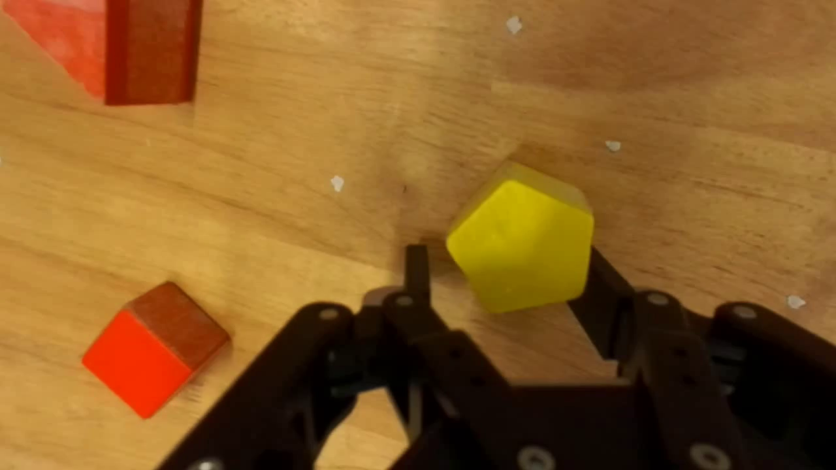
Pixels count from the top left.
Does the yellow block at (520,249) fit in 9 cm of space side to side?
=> Yes.
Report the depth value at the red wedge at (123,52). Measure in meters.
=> Somewhere near 0.142 m.
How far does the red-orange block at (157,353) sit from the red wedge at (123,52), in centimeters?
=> Looks like 10.4 cm.
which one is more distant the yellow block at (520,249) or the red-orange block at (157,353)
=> The red-orange block lies farther out.
